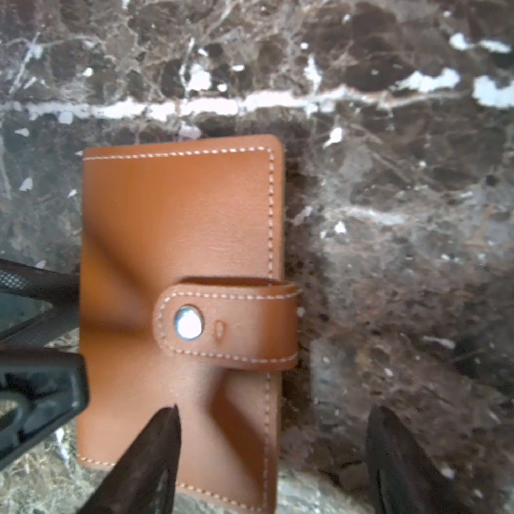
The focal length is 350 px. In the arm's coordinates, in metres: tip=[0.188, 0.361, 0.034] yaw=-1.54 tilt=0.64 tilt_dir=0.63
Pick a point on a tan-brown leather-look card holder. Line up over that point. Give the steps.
Tan-brown leather-look card holder: at (189, 320)
Spot straight below the gripper: (271, 420)
Gap right in the image ~ -0.023 m
Gap up in the image ~ 0.026 m
Image right, in the arm's axes = (cos(yaw), sin(yaw)) = (cos(-1.54), sin(-1.54)) = (0.031, -1.000)
Image up, in the arm's axes = (-sin(yaw), cos(yaw)) = (1.000, 0.031)
Move = gap right * image right + gap up * image up = -0.023 * (0.031, -1.000) + 0.026 * (1.000, 0.031) = (0.025, 0.024) m
Target = tip + move = (0.188, 0.361) + (0.025, 0.024) = (0.213, 0.385) m
Length of the move = sqrt(0.025**2 + 0.024**2) = 0.035 m
Lined up already (within 0.02 m)? 0.035 >= 0.02, so no
